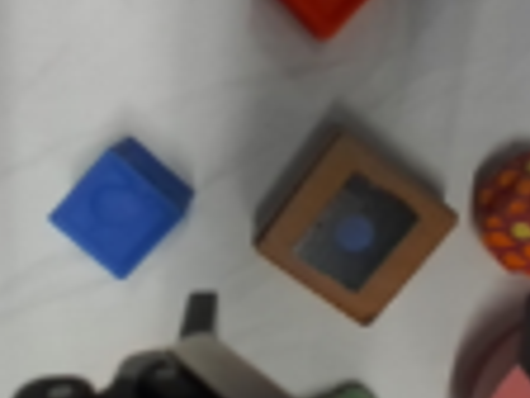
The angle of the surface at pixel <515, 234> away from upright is 58 degrees.
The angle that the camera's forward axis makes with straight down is 12 degrees.
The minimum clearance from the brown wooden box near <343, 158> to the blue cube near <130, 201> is 4.5 cm.
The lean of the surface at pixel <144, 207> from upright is 89 degrees.
